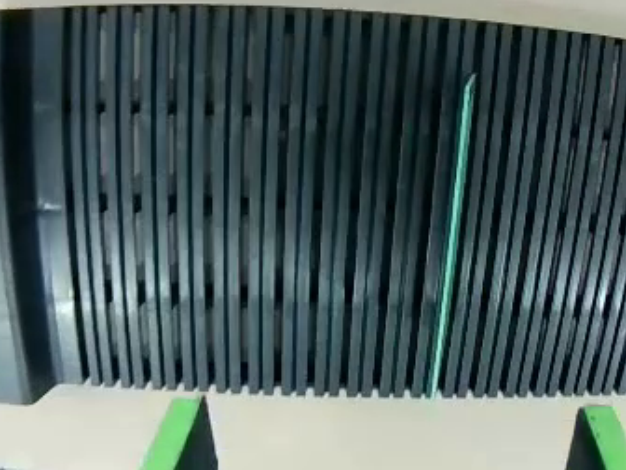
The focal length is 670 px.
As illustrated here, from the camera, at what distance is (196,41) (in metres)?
0.264

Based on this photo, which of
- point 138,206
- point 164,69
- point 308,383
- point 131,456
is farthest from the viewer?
point 131,456

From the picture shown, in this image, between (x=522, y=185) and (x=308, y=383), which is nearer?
(x=522, y=185)

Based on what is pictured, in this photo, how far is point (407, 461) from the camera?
1.154ft

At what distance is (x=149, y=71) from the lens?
0.880 ft

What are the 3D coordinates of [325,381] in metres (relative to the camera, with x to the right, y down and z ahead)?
(0.005, 0.070, 0.313)

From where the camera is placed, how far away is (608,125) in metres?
0.277

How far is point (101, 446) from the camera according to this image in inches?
13.81

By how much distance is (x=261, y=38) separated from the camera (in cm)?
26.3

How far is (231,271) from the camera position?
0.968ft

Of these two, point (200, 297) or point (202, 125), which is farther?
point (200, 297)

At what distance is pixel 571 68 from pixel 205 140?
160 millimetres

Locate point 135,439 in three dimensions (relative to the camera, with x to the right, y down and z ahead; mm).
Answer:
(-100, 112, 349)

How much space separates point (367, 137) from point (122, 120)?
0.105 meters

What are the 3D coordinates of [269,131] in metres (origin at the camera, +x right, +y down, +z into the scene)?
(-0.019, -0.043, 0.276)

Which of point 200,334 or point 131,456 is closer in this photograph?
point 200,334

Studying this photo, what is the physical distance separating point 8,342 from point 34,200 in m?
0.065

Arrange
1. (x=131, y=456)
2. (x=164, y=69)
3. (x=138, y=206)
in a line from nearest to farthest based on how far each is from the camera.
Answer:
(x=164, y=69) < (x=138, y=206) < (x=131, y=456)

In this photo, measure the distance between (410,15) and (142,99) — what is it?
117 mm

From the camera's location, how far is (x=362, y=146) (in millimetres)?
281

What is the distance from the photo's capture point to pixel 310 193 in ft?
0.935

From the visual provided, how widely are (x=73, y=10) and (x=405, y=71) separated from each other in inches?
5.65

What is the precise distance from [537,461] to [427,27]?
0.248m
